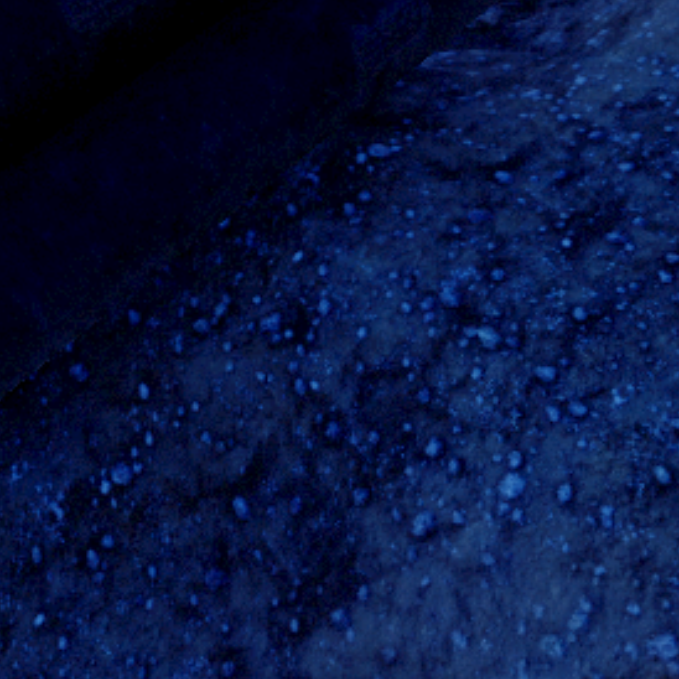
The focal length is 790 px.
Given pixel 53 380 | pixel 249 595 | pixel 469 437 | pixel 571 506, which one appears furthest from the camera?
pixel 53 380

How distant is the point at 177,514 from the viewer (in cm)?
364

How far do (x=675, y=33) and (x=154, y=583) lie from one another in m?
3.88

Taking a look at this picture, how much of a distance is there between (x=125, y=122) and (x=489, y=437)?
74.4 inches

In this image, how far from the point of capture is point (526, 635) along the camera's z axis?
299cm

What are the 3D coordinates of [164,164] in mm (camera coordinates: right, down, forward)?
(-664, -664, 2909)

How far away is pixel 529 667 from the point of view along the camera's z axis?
9.71 feet

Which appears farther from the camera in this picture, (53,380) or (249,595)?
(53,380)

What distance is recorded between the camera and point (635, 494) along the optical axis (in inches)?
119

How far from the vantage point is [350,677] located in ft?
10.7

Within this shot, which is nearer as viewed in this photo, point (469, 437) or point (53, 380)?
point (469, 437)

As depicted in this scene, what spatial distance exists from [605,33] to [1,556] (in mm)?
4274

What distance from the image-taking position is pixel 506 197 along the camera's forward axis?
3.74 m

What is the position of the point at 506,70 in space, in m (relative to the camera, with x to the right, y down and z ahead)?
(0.96, -1.57, 4.57)

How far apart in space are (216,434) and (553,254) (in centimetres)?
171

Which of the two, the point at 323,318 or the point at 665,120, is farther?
the point at 665,120

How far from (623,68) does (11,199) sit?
10.5 feet

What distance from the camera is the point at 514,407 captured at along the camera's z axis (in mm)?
3264

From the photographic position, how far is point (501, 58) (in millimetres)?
4674

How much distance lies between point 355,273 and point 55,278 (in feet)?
4.55

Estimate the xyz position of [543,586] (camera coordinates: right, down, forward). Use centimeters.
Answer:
(73, 88, 301)

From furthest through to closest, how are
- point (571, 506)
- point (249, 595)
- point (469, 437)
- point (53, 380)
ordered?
point (53, 380)
point (249, 595)
point (469, 437)
point (571, 506)

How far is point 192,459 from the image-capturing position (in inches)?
144
